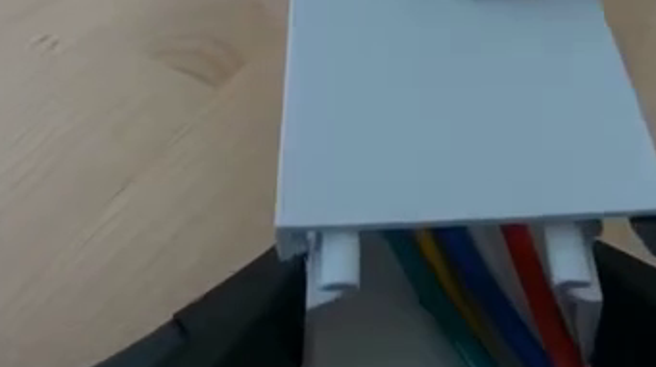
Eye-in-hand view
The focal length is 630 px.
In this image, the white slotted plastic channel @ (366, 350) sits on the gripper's left.
